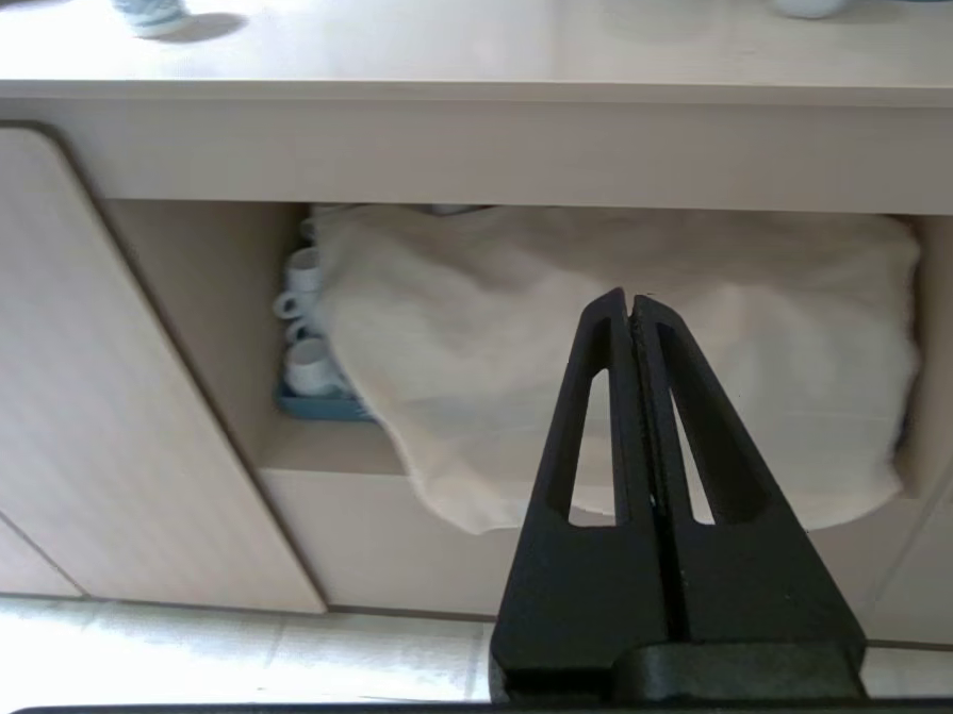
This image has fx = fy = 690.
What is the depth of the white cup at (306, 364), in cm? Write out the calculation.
Physical size ≈ 7.4 cm
Edge pixels: (295, 343), (323, 395)
Size in pixels = √((323 - 295)² + (395 - 343)²) = 59 px
Depth = focal length · physical size / size in pixels = 690 · 7.4 / 59 = 86.5 cm
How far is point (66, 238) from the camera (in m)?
0.594
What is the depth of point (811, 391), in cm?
77.0
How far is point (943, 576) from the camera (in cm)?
89.1
